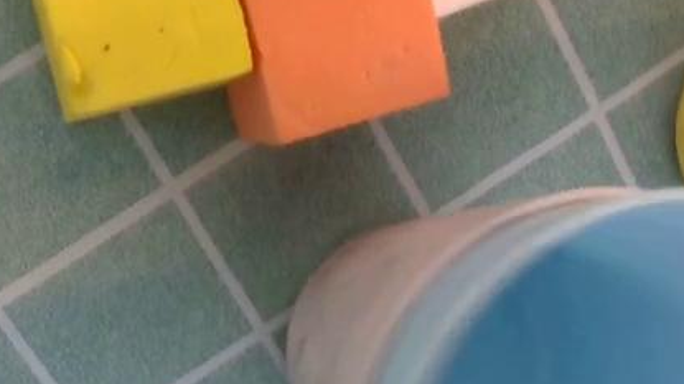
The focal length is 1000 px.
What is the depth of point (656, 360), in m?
0.182
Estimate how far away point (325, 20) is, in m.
0.186
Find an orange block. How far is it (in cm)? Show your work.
Position in the image: (335, 0)
Edge pixels: (253, 48), (432, 9)
Size in the image = √((432 − 253)² + (48 − 9)²) = 183 px
Real size ≈ 3.4 cm
Distance from the camera = focal length × real size ÷ size in the image = 1000 × 3.4 ÷ 183 = 18.6 cm
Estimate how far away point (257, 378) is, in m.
0.238
